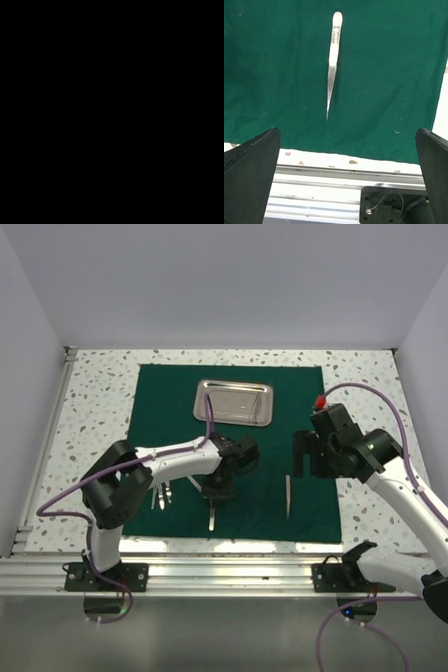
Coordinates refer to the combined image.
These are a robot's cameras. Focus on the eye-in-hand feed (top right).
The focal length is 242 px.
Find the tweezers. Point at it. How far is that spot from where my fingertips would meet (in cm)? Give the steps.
Where the fingertips would meet: pixel (347, 134), depth ≈ 14.9 cm
Tweezers: pixel (333, 56), depth ≈ 30.0 cm
Ahead = object depth − fingertip depth = 30.0 − 14.9 = 15.1 cm
Right of the fingertips ≈ -1.9 cm
Down from the fingertips ≈ -7.9 cm
Distance = √(ahead² + right² + down²) = √(15.1² + (-1.9)² + (-7.9)²) = 17.1 cm
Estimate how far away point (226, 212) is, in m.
0.085
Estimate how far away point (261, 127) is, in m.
0.342
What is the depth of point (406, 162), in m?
0.344
